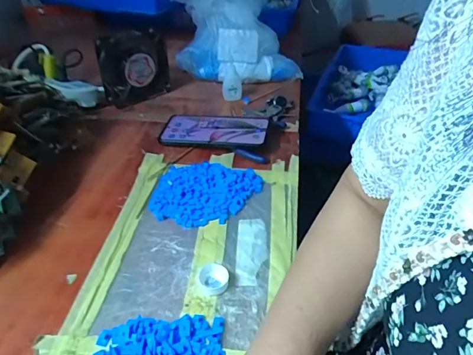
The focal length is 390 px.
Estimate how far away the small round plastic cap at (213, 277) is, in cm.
39.2
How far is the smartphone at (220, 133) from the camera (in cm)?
60.7
